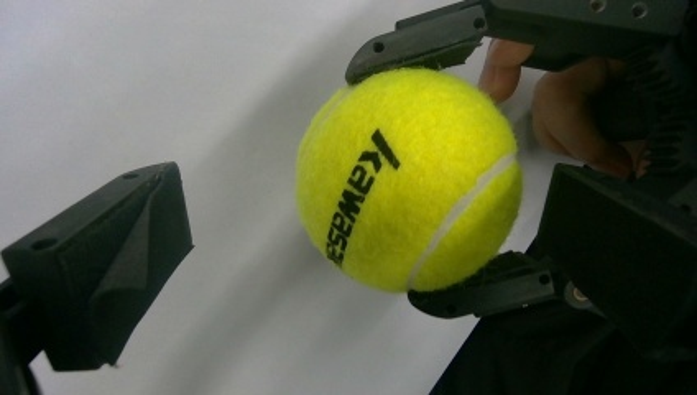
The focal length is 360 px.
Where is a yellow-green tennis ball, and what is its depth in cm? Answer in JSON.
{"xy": [408, 188], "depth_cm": 8.6}
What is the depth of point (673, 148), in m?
0.102
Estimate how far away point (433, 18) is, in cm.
10.2
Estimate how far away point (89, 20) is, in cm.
14.5
